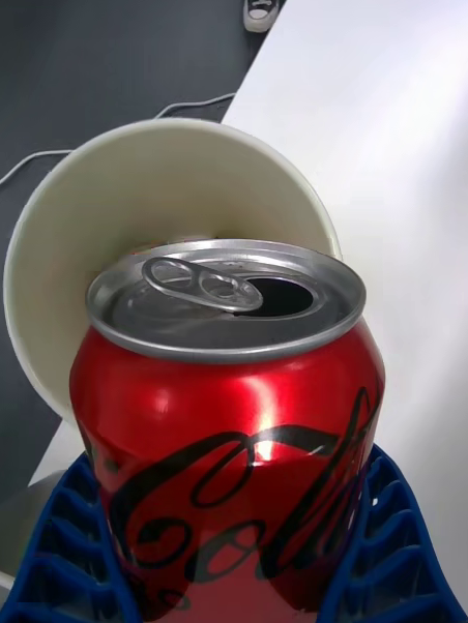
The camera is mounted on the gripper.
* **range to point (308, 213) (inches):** 10.2
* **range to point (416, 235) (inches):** 19.6
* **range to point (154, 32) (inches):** 49.9
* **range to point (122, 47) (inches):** 49.6
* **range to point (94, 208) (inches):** 11.8
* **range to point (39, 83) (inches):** 48.8
